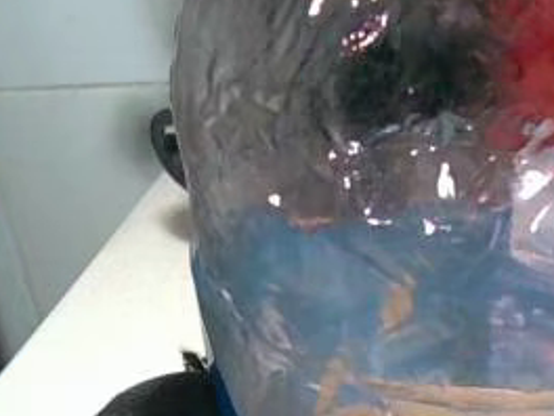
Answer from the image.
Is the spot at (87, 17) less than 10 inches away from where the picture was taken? No
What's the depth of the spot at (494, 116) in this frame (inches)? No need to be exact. 3 inches
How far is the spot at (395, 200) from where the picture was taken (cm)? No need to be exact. 7 centimeters
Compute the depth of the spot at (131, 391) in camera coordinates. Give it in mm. 96 millimeters
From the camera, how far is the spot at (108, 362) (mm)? 374 millimeters
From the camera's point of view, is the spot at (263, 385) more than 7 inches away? No
